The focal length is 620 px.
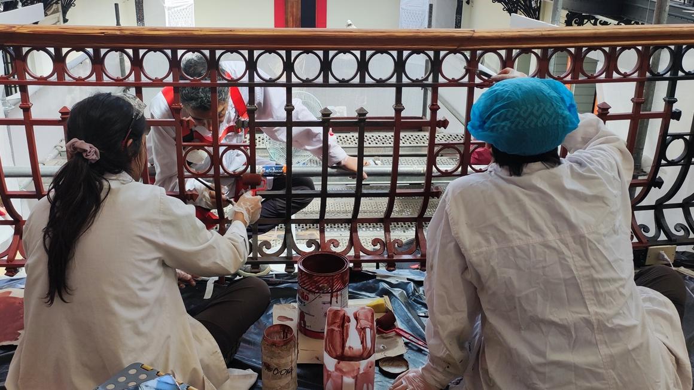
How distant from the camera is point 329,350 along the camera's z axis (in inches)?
65.2

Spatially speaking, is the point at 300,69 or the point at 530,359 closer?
the point at 530,359

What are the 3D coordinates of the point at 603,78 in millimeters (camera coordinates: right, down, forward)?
(832, -380, 2010)

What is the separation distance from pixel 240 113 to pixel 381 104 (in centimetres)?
423

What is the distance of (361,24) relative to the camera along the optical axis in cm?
781

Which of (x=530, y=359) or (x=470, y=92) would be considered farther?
(x=470, y=92)

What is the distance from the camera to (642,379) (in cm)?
133

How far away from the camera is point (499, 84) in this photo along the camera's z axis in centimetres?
136

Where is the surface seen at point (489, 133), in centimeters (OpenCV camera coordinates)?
(31, -13, 134)

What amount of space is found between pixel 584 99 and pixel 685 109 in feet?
4.72

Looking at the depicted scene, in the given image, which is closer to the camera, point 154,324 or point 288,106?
point 154,324

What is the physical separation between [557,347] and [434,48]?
956mm

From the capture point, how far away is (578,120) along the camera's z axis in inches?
55.7

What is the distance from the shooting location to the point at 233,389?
67.1 inches

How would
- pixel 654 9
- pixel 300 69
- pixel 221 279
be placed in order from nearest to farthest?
pixel 221 279, pixel 654 9, pixel 300 69

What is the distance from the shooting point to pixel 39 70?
5031 mm

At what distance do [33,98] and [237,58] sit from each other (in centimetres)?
172

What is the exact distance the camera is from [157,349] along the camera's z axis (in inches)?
56.7

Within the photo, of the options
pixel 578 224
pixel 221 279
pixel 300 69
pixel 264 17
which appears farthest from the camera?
pixel 264 17

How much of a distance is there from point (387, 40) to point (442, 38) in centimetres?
17

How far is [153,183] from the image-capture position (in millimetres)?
2500

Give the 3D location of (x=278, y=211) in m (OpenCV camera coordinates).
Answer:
(-0.29, 0.07, 2.60)

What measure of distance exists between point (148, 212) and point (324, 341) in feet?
1.96
